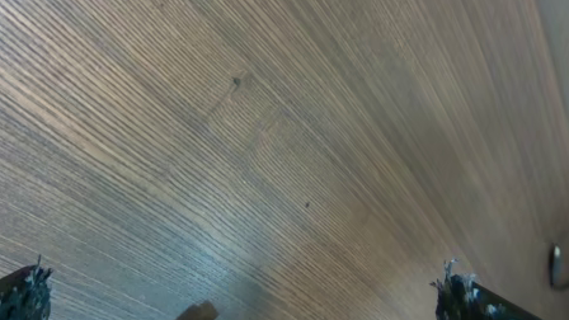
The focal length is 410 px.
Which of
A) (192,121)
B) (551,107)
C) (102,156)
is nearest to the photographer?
(102,156)

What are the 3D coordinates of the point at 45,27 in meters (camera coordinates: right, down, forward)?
(-0.110, -0.061, 0.178)

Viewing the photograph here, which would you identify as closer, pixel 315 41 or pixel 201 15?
pixel 201 15

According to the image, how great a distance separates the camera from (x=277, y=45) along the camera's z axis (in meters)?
0.257

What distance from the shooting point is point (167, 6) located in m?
0.210

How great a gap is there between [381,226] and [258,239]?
12.8 centimetres

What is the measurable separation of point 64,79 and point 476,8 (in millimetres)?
344

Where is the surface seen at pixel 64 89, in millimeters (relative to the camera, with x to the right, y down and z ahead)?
(-106, -34, 189)

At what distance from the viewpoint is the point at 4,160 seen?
0.180m

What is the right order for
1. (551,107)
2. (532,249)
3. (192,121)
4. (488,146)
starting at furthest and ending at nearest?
(532,249) → (551,107) → (488,146) → (192,121)

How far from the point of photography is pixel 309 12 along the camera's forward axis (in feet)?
0.871

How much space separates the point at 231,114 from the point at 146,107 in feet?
0.175

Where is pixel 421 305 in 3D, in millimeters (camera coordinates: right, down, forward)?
(137, 147, 434)

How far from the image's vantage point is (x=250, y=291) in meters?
0.291

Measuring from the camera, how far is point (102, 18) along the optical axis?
0.192 m

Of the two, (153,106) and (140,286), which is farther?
(140,286)

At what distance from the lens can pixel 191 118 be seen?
233mm

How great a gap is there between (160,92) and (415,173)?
0.806 ft

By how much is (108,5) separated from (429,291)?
0.399 metres

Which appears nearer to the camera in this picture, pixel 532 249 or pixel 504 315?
pixel 504 315

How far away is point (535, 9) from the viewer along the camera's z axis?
43.2 cm

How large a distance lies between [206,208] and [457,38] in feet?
0.871

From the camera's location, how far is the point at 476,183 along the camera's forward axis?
443 mm
